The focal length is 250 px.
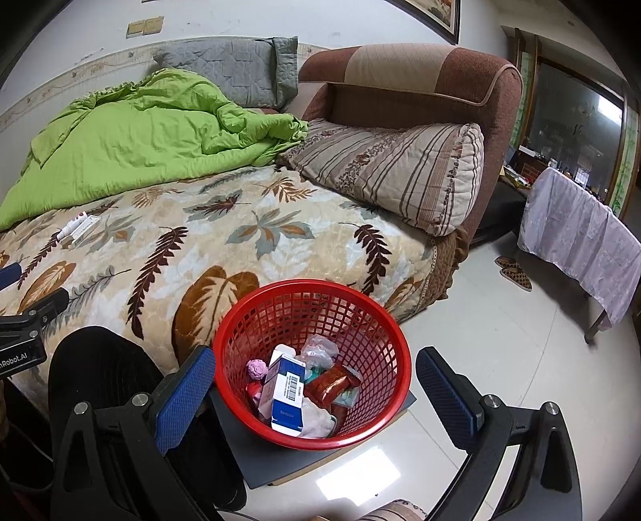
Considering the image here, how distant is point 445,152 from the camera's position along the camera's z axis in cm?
42.7

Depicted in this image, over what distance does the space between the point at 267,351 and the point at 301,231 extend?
0.700 feet

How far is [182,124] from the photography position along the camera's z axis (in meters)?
0.642

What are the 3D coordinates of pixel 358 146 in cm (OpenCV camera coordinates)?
(12.2, -38.0, 63.6)

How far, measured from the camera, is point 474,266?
123.6 cm

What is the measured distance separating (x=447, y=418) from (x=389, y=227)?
0.448m

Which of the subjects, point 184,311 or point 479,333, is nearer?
point 184,311

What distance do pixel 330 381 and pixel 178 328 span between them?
0.202 metres

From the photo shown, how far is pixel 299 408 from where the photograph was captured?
239 mm

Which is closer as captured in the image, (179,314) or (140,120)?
(179,314)

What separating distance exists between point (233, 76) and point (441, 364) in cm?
114.5

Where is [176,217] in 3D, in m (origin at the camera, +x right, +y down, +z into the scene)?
(-0.287, -0.123, 0.438)

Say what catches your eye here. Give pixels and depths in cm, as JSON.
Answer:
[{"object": "bed", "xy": [200, 241], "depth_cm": 37.1}]

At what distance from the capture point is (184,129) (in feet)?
2.127

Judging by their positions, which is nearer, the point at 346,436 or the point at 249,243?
the point at 346,436

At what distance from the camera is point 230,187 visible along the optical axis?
0.578 metres

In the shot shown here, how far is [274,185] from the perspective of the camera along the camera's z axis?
0.600 m

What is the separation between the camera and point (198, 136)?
0.680 metres
